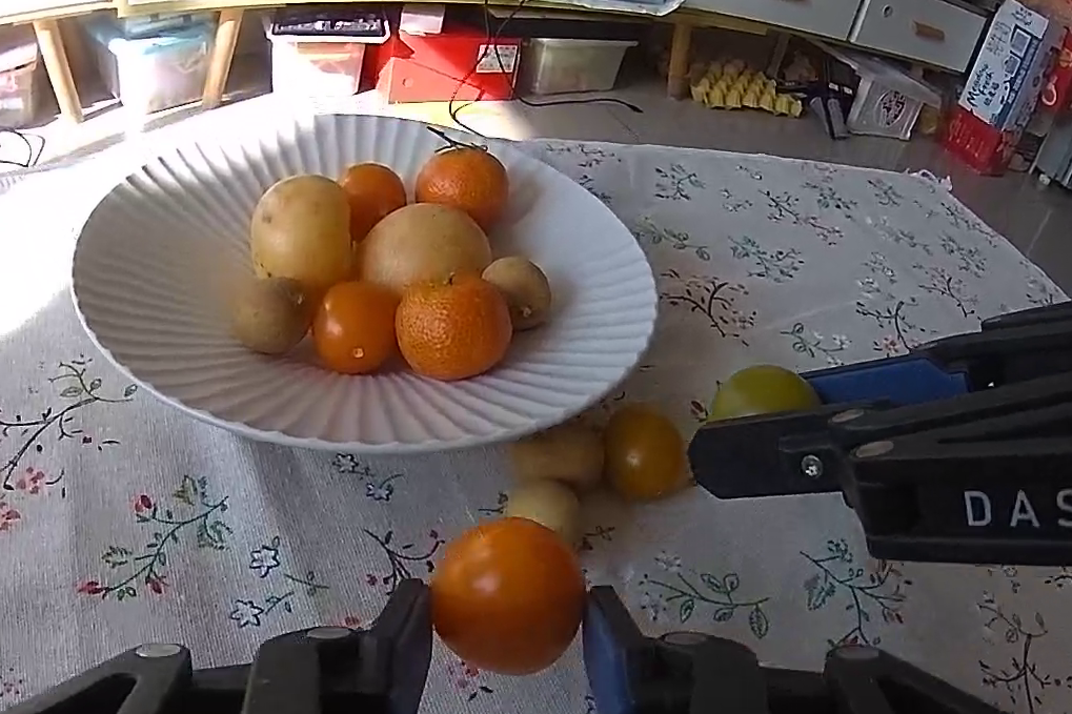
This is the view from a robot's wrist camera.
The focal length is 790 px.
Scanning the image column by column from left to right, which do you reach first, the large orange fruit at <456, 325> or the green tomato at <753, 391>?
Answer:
the large orange fruit
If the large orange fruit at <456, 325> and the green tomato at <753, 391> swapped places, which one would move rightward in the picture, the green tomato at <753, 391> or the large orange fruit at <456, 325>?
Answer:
the large orange fruit
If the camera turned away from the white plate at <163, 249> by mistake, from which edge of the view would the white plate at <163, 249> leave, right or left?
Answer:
left
